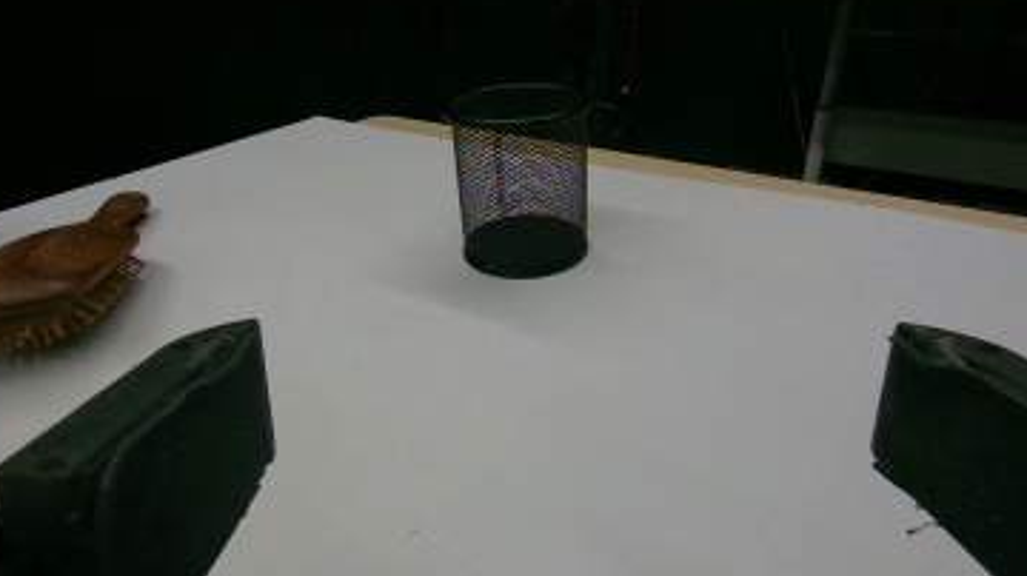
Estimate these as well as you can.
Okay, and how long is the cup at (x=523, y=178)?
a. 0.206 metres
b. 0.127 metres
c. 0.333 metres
b
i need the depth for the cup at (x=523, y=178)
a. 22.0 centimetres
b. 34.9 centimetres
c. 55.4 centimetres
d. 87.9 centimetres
b
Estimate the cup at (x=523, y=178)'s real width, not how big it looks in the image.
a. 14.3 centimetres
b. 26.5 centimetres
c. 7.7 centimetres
c
